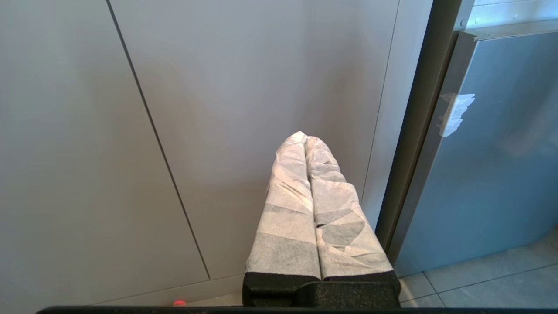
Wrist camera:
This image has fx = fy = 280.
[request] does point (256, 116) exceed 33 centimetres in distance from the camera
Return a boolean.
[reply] true
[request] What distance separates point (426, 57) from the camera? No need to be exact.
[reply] 59 centimetres
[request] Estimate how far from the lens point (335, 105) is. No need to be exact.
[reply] 59 centimetres
